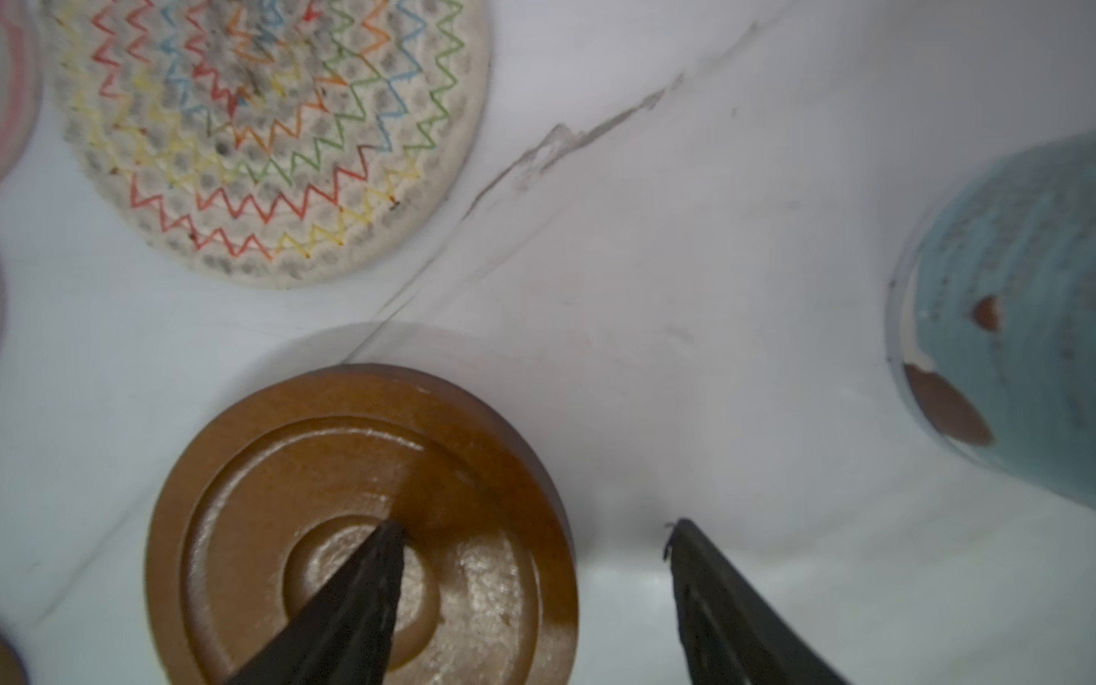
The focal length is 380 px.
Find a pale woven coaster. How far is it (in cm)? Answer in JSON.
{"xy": [267, 136], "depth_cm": 9.1}
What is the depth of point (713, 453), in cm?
9.8
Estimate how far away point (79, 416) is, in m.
0.105
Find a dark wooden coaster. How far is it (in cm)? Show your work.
Location: (284, 504)
Endpoints: (150, 524), (562, 524)
Span in pixels = 562 - 150 = 412 px
Actual span ≈ 10.1 cm
Distance = focal length · actual span / span in pixels = 380 · 10.1 / 412 = 9.3 cm
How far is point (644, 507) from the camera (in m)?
0.100
